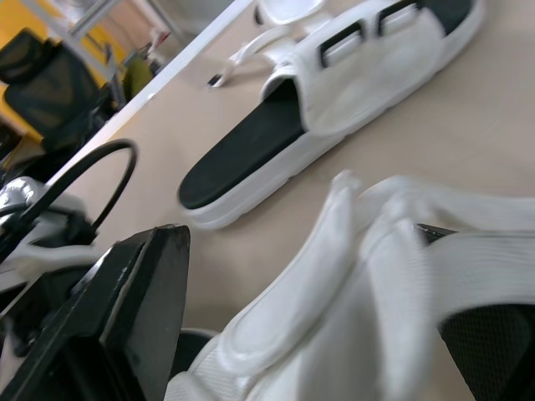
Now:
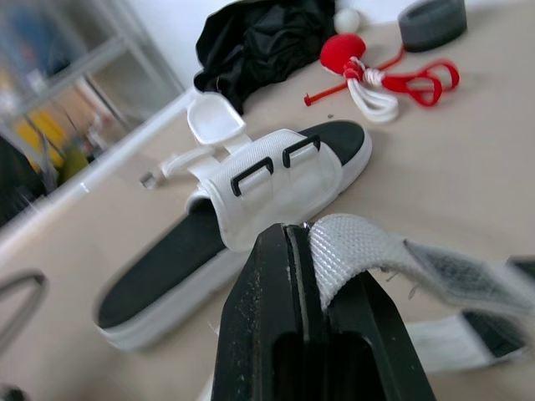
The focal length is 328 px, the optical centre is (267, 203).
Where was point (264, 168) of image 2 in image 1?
[355, 34]
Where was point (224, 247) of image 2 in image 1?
[304, 131]
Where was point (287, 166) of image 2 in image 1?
[381, 35]
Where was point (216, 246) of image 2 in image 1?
[295, 131]
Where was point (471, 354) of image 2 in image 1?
out of view
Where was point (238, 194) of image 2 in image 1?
[325, 65]
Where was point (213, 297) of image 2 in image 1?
[287, 183]
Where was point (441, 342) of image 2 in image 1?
out of view
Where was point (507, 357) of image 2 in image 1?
out of view
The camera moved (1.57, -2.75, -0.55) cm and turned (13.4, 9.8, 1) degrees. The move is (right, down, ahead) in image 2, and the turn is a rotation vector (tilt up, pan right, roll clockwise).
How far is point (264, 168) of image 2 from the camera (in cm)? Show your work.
Same point in image 1: (355, 34)
Lens distortion: small
With the camera's turn undone = (355, 34) rotated by (-13.4, -9.8, -1) degrees = (290, 125)
Disparity in y = 125 - 168 = -43 px
Pixels from centre = 125 - 203 = -78 px
Depth = (focal length * move down - pixels from centre * move ahead) / disparity = (328 * (-2.75) - (-78) * (-0.55)) / (-43) = (-902 - 42.9) / (-43) = -944.9 / (-43) = 22.0 cm
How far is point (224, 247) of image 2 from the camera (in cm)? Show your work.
Same point in image 1: (304, 131)
Lens distortion: small
With the camera's turn undone = (304, 131) rotated by (-13.4, -9.8, -1) degrees = (247, 209)
Disparity in y = 209 - 247 = -38 px
Pixels from centre = 209 - 203 = 6 px
Depth = (focal length * move down - pixels from centre * move ahead) / disparity = (328 * (-2.75) - 6 * (-0.55)) / (-38) = (-902 - (-3.3)) / (-38) = -898.7 / (-38) = 23.7 cm
